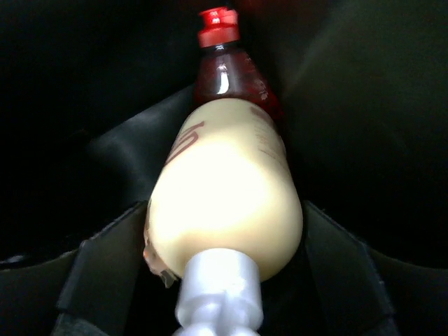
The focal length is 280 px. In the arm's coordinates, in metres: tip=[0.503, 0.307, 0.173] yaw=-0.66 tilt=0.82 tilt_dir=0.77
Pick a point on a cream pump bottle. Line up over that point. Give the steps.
Cream pump bottle: at (224, 189)
Spot straight below the gripper: (223, 206)
Error right in the image ~ -0.005 m
Error up in the image ~ 0.014 m
Image right, in the arm's axes = (cos(yaw), sin(yaw)) = (cos(-0.66), sin(-0.66)) = (0.790, -0.613)
Image up, in the arm's axes = (-sin(yaw), cos(yaw)) = (0.613, 0.790)
Move = error right * image right + error up * image up = -0.005 * (0.790, -0.613) + 0.014 * (0.613, 0.790) = (0.005, 0.014) m
Goal = tip + move = (0.503, 0.307) + (0.005, 0.014) = (0.508, 0.321) m
Distance to move = sqrt(0.005**2 + 0.014**2) = 0.015 m
Lined up already (within 0.02 m)? 0.015 < 0.02, so yes
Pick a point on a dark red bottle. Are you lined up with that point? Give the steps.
Dark red bottle: at (228, 77)
Spot straight below the gripper: (223, 206)
Error right in the image ~ 0.011 m
Error up in the image ~ 0.085 m
Image right, in the arm's axes = (cos(yaw), sin(yaw)) = (cos(-0.66), sin(-0.66)) = (0.790, -0.613)
Image up, in the arm's axes = (-sin(yaw), cos(yaw)) = (0.613, 0.790)
Move = error right * image right + error up * image up = 0.011 * (0.790, -0.613) + 0.085 * (0.613, 0.790) = (0.061, 0.060) m
Goal = tip + move = (0.503, 0.307) + (0.061, 0.060) = (0.564, 0.367) m
Distance to move = sqrt(0.061**2 + 0.060**2) = 0.086 m
Lined up (within 0.02 m)? 0.086 >= 0.02, so no
